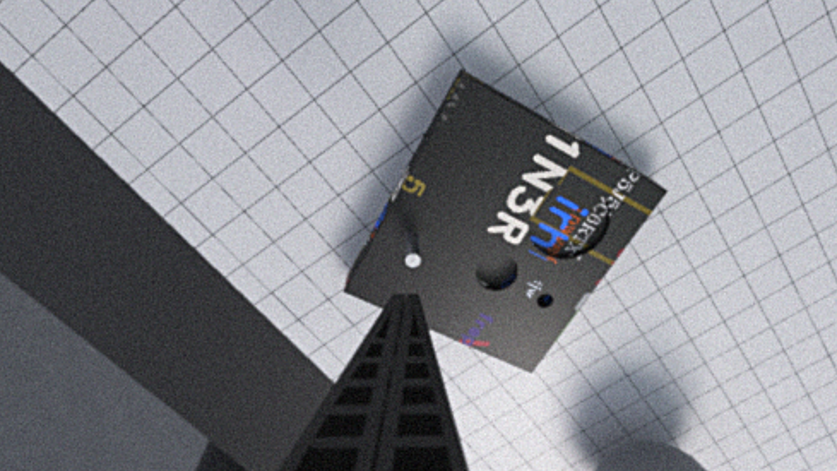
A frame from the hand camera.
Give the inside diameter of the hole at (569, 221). 30mm.
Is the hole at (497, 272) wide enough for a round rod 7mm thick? Yep.
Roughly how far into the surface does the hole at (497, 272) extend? 5mm.
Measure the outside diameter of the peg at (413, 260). 5mm.
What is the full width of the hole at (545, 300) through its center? 6mm.
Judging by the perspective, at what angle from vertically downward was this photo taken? 25°.
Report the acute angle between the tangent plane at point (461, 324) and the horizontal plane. 0°.
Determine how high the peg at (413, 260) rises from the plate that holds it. 18mm.
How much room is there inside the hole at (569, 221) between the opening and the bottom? 4mm.
